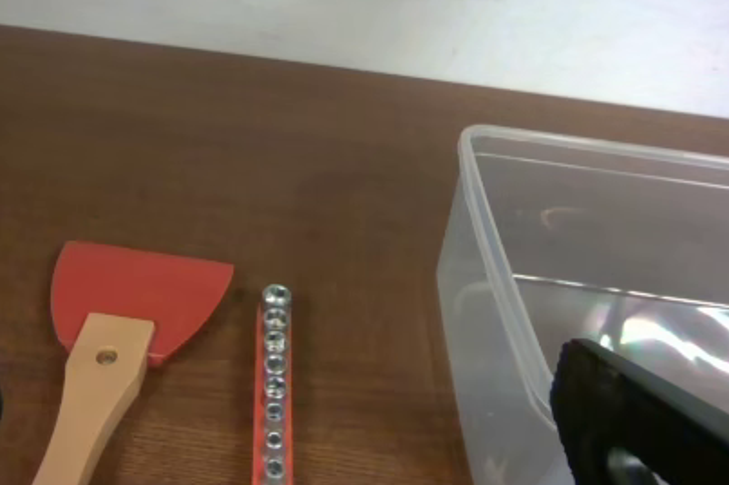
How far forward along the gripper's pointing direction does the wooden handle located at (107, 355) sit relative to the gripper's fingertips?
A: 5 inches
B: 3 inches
A: 5 inches
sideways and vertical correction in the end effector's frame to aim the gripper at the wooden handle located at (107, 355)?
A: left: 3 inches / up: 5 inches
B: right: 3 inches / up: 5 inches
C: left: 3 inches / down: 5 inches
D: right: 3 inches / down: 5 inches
C: left: 3 inches / down: 5 inches
